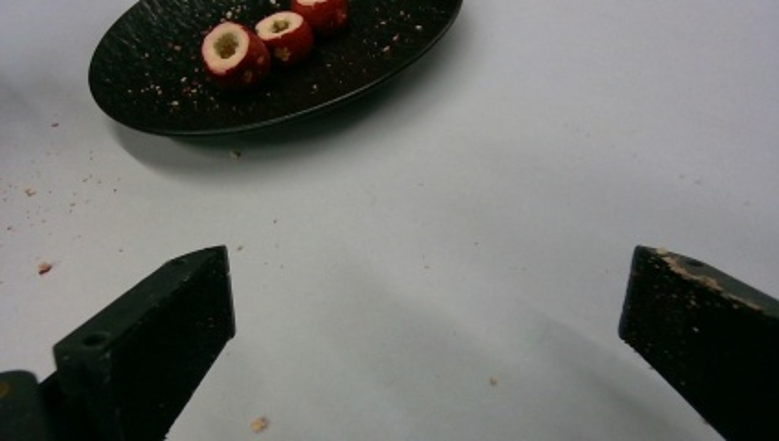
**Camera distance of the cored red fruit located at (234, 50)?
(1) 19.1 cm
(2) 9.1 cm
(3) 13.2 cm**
(1)

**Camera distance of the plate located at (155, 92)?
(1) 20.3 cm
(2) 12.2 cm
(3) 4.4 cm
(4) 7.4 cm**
(1)

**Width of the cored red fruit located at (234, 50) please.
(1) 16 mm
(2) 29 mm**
(2)

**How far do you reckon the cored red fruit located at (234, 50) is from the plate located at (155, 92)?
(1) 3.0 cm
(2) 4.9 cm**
(2)

